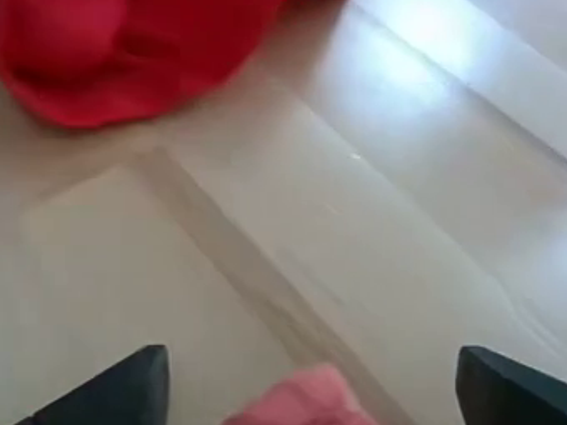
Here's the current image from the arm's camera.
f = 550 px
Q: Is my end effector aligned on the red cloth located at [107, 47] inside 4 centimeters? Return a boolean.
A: False
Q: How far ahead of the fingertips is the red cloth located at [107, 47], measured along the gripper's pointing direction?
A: Approximately 64 millimeters.
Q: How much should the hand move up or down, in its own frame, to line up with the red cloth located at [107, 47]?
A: Up 62 millimeters.
